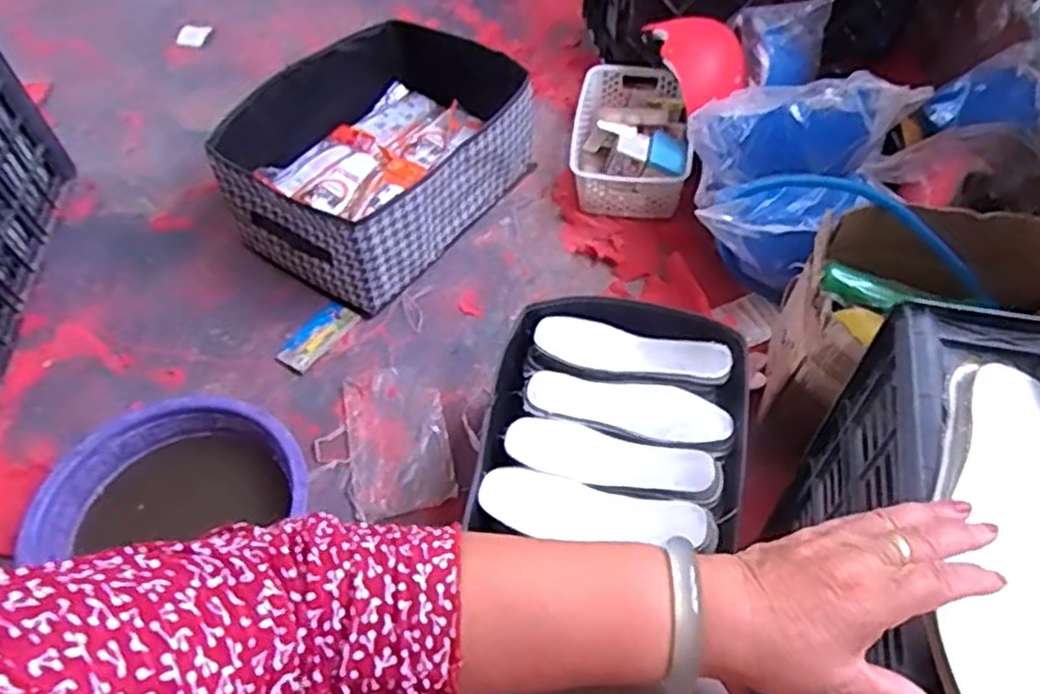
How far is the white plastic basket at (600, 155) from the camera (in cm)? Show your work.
Endpoints: (626, 66), (626, 219)
Actual size ~ 26.2 cm
Size in pixels = 219 - 66 = 153 px
Focal length ~ 740 px
Depth = focal length * actual size / size in pixels = 740 * 26.2 / 153 = 126.7 cm
